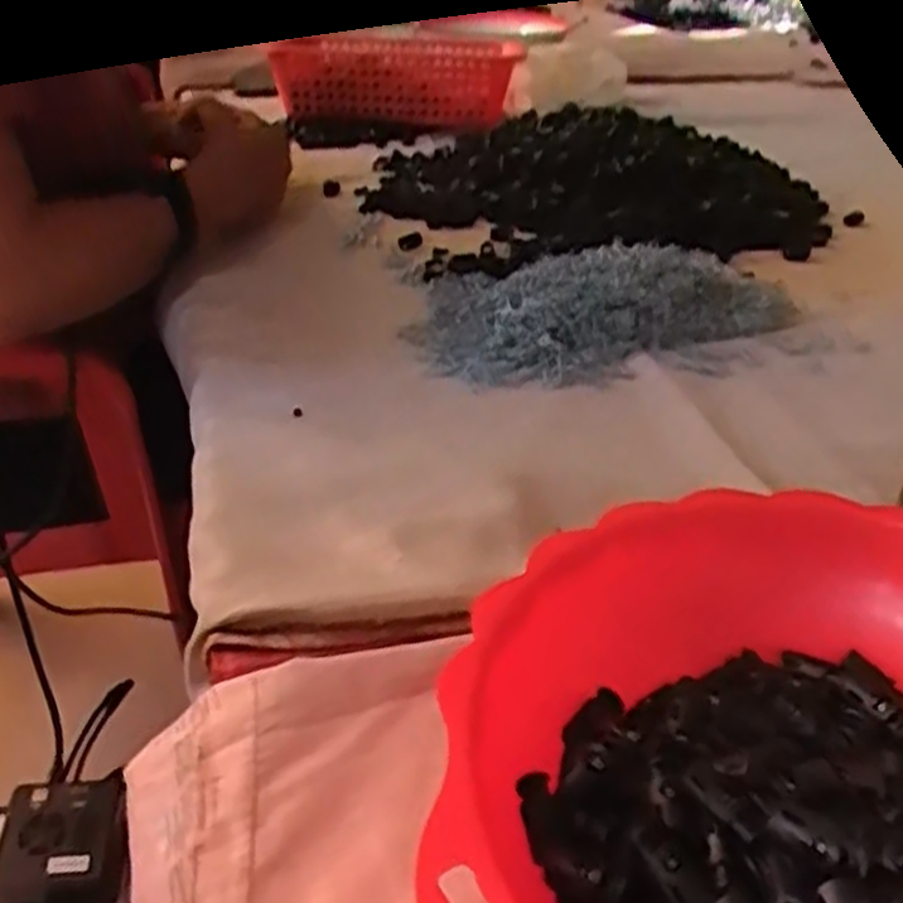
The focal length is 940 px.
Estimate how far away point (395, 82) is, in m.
1.002
